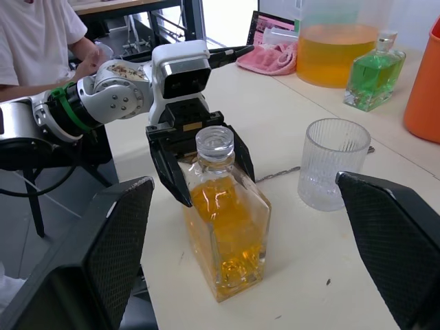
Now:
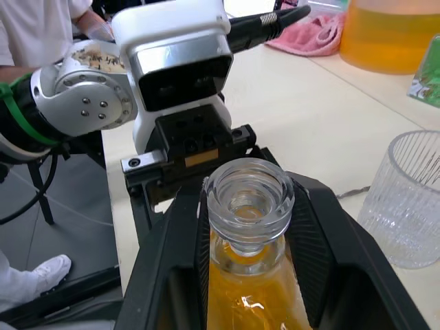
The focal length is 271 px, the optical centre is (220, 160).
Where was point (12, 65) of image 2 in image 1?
[17, 85]
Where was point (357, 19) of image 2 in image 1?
[306, 47]
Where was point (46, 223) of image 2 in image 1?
[37, 235]
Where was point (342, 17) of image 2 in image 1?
[295, 45]
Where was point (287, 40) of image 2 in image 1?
[256, 62]
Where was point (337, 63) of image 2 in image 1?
[294, 80]
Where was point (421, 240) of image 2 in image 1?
[331, 188]
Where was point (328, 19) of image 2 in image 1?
[286, 46]
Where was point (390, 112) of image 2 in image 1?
[330, 115]
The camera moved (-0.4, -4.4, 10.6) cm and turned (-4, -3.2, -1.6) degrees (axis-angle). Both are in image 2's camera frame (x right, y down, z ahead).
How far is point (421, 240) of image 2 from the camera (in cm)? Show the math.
Same point in image 1: (331, 188)
Lens distortion: small
Without the rotation = (331, 188) rotated by (4, 3.2, 1.6) degrees = (348, 173)
Parallax in x = 348 − 421 = -73 px
Pixels from centre = 348 − 220 = 128 px
Depth = (focal length × move right − pixels from centre × move ahead) / parallax = (271 × (-0.4) − 128 × 10.6) / (-73) = (-108.4 − 1356.8) / (-73) = -1465.2 / (-73) = 20.1 cm
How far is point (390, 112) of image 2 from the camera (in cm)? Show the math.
Same point in image 1: (330, 115)
Lens distortion: small
Without the rotation = (330, 115) rotated by (4, 3.2, 1.6) degrees = (351, 97)
Parallax in x = 351 − 390 = -39 px
Pixels from centre = 351 − 220 = 131 px
Depth = (focal length × move right − pixels from centre × move ahead) / parallax = (271 × (-0.4) − 131 × 10.6) / (-39) = (-108.4 − 1388.6) / (-39) = -1497 / (-39) = 38.4 cm
